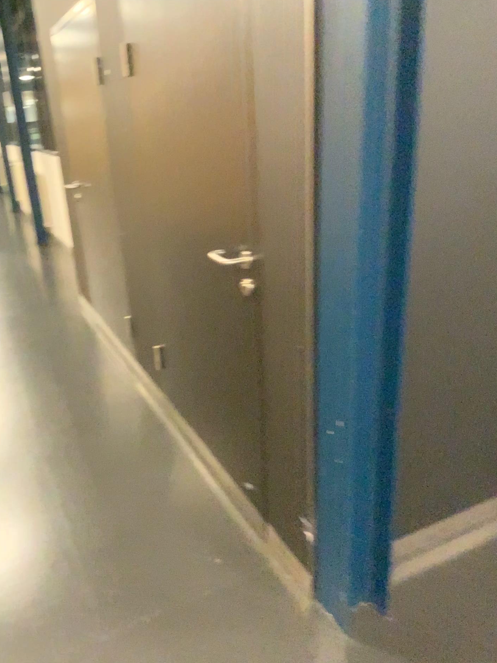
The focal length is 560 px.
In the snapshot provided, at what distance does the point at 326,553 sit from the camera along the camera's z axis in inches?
62.9

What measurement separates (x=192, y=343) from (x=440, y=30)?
141 cm

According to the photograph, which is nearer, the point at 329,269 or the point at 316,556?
the point at 329,269

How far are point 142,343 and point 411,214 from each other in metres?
1.94

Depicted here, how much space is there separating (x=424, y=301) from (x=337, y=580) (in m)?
0.82

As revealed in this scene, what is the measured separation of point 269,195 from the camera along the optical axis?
1506 mm

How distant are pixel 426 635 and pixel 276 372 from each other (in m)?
0.86

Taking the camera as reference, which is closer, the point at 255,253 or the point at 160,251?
the point at 255,253

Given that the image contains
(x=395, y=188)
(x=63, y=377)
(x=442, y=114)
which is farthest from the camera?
(x=63, y=377)

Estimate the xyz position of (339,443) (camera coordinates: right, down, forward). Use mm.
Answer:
(236, 288, 1456)

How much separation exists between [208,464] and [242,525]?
1.30 feet

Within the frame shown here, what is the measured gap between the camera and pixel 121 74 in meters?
2.50

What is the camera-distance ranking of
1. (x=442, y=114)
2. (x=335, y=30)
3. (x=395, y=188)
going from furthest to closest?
1. (x=442, y=114)
2. (x=395, y=188)
3. (x=335, y=30)

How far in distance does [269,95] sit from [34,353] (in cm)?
285

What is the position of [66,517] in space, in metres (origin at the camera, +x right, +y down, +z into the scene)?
(-0.69, 0.71, 2.15)

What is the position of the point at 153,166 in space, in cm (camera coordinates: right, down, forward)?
(-40, -68, 233)

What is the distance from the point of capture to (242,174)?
1612 millimetres

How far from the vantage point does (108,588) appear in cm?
182

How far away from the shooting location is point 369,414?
1471mm

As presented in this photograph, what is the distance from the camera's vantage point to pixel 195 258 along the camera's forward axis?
2.10 metres

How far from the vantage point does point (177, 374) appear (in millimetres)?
2587

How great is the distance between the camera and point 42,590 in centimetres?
183
